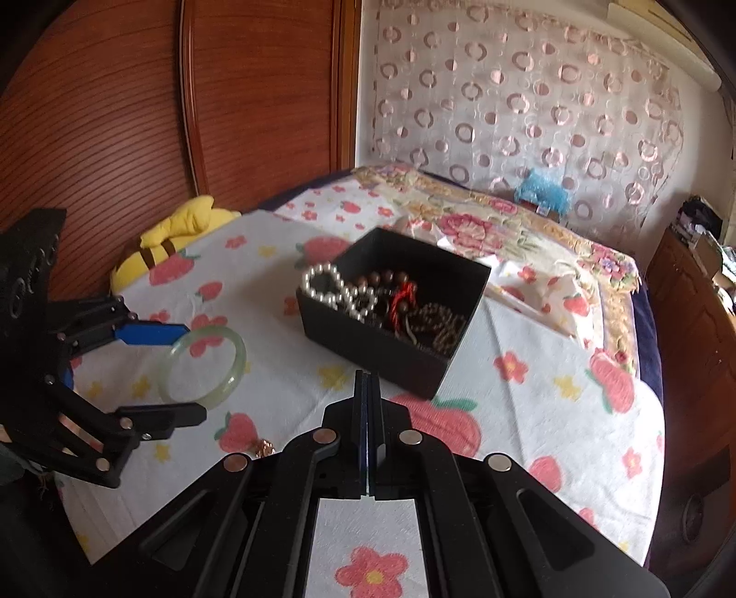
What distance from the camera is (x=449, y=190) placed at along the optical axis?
122.7 cm

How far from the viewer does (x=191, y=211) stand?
529 mm

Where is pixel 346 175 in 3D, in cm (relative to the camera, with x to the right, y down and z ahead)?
(-9.2, -61.2, 118.8)

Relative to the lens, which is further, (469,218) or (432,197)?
(432,197)

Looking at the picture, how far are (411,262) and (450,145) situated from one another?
74.59 inches

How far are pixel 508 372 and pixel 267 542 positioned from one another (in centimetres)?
24.1

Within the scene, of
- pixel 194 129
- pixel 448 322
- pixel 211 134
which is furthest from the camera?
pixel 211 134

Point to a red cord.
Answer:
(396,309)

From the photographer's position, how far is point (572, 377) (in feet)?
0.73

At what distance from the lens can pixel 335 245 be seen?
1.193 ft

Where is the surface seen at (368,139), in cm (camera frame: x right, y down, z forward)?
(1.4, -138.3, 200.6)

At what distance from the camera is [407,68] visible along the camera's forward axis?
4.774 feet

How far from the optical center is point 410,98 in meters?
1.62

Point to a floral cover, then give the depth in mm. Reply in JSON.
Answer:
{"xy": [529, 239], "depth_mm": 964}

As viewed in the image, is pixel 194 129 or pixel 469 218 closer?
pixel 194 129

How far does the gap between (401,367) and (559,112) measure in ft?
6.48

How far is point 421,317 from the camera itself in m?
0.27

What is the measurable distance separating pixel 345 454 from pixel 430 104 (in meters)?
2.16

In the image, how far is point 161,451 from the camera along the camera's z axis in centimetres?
16.1
